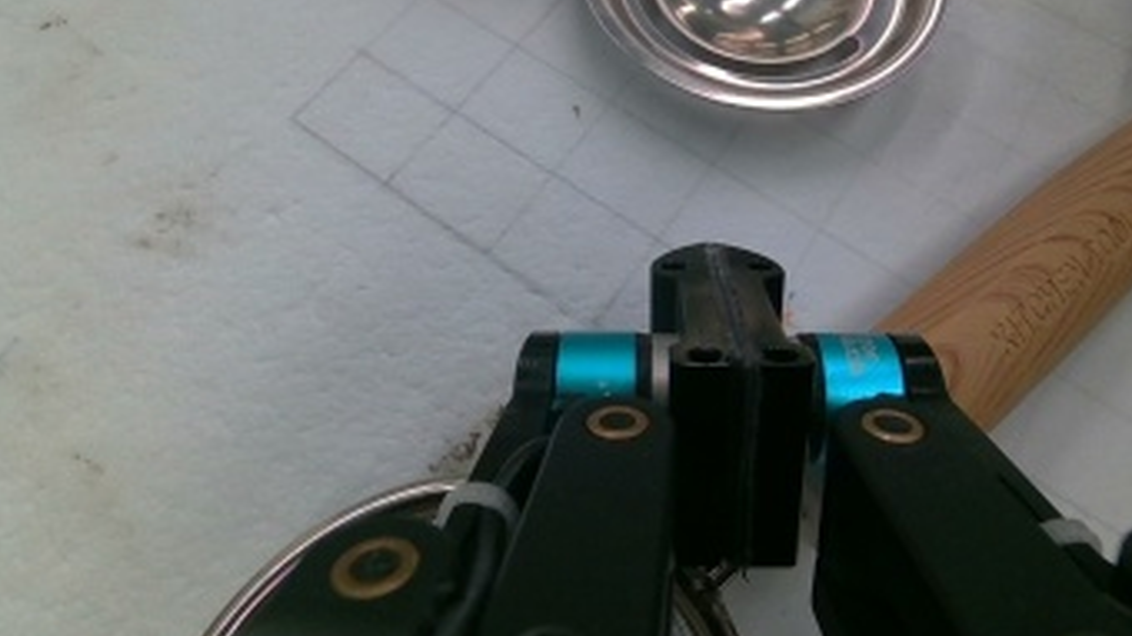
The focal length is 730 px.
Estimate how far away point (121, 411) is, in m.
0.116
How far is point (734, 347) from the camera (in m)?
0.079
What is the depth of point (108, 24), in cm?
14.4
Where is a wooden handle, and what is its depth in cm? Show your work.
Pixel: (1063, 264)
Edges: (1036, 193), (1130, 288)
Span in pixels = √((1130 - 1036)² + (288 - 193)²) = 134 px
True span ≈ 2.2 cm
Depth = focal length × true span / span in pixels = 730 × 2.2 / 134 = 12.0 cm
